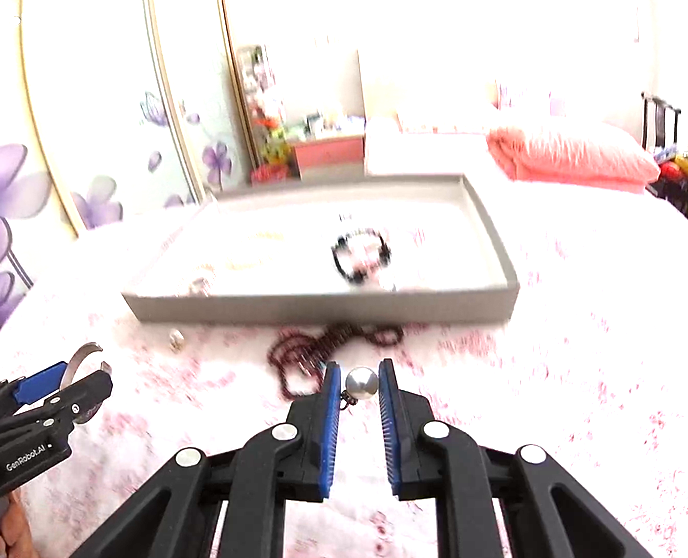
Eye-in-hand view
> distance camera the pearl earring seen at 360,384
11.6 centimetres
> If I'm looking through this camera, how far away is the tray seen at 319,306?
20.8 centimetres
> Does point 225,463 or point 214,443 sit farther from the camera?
point 214,443
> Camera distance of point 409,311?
20.2 centimetres
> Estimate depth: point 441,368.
18.4 centimetres
